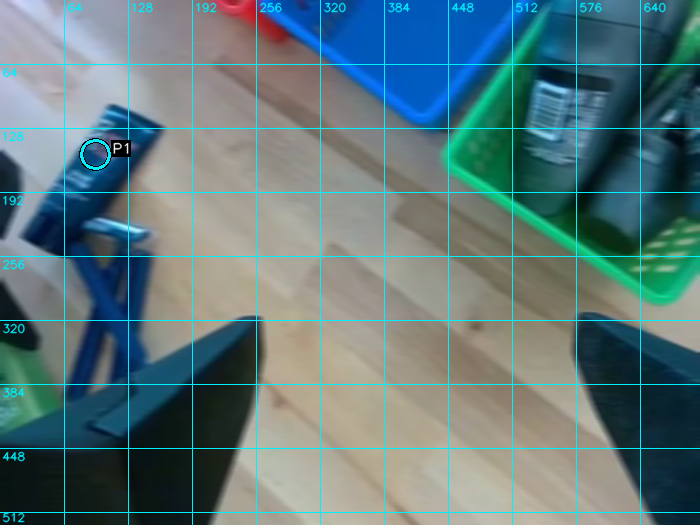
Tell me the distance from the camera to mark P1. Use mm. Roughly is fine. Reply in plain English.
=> The camera is 300 mm from mark P1.
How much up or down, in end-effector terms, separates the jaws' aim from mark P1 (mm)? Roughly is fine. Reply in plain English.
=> That's 15 mm up, gripper frame.
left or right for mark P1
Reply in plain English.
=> Easy: left.
